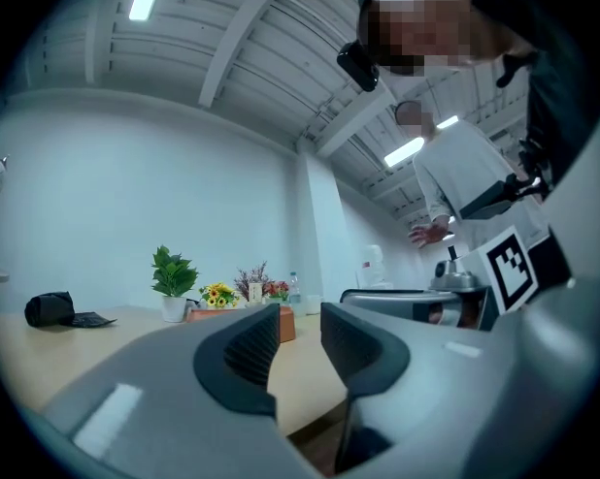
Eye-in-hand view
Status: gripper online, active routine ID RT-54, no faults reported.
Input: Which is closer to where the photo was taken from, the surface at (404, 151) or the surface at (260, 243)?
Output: the surface at (260, 243)
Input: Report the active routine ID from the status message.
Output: RT-54
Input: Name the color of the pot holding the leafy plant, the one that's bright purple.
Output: The pot is white, not purple.
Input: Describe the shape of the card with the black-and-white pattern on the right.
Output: The card is flat and four-sided, roughly square.
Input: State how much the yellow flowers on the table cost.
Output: Can't tell from the photo.
